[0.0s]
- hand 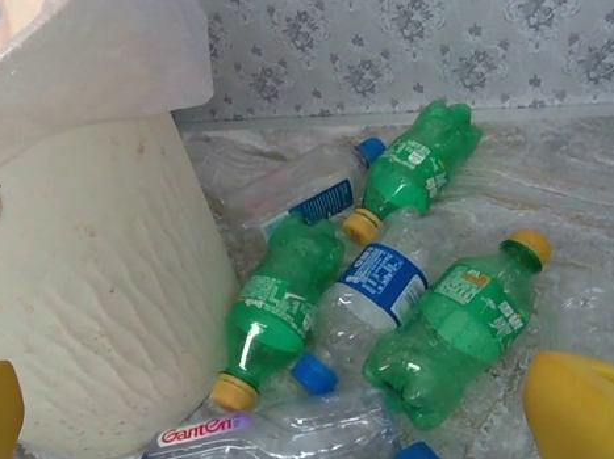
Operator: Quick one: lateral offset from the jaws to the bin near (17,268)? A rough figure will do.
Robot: For the bin near (17,268): 11 centimeters left.
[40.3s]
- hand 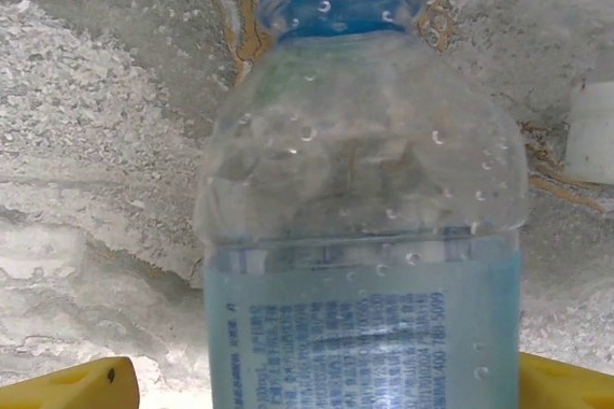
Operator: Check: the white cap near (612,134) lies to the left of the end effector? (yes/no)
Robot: no
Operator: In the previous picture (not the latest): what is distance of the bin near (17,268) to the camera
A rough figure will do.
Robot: That's 23 centimeters.
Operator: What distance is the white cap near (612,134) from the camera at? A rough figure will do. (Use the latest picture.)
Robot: About 8 centimeters.
